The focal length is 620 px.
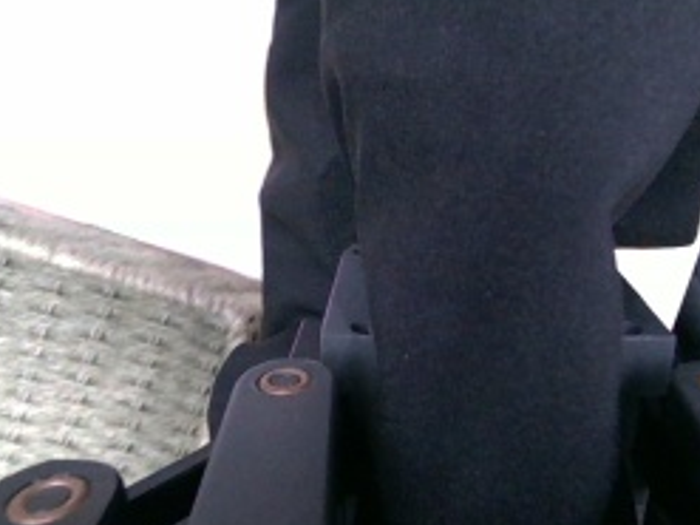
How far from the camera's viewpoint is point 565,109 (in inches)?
2.75

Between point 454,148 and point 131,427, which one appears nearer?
point 454,148

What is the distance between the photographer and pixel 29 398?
0.312 meters

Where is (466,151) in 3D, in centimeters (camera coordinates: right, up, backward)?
(1.4, 1.3, -7.3)

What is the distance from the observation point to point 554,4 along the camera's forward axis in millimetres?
71

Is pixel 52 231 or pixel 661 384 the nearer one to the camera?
pixel 661 384

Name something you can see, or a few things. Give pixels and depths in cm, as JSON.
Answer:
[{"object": "dark cloth", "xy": [494, 234], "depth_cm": 7.1}]

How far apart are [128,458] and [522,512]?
282 mm

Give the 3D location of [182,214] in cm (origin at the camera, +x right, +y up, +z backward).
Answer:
(-7.9, 2.3, -31.1)

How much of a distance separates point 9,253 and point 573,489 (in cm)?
31.0

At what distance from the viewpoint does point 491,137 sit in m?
0.072

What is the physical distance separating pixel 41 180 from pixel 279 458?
29.3 centimetres

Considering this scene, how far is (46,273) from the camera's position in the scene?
0.312m

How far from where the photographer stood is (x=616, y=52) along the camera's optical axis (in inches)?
2.76

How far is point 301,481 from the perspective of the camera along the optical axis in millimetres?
60

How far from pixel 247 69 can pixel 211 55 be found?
0.061ft

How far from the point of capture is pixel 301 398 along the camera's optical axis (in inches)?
2.95
